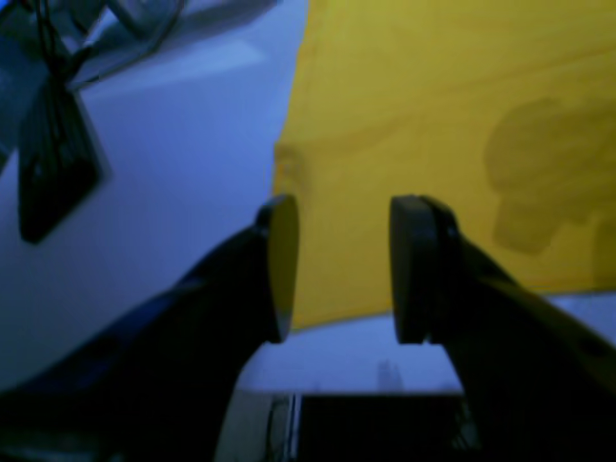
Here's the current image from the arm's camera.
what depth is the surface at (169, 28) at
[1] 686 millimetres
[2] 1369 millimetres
[1]

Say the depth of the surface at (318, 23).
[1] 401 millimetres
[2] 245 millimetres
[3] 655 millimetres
[1]

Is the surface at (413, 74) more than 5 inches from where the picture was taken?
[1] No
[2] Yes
[2]

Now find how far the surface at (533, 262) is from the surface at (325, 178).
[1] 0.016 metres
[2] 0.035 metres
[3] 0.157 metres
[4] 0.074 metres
[3]

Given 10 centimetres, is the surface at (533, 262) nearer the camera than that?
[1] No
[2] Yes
[1]

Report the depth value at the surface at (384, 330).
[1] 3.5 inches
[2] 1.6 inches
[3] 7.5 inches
[3]

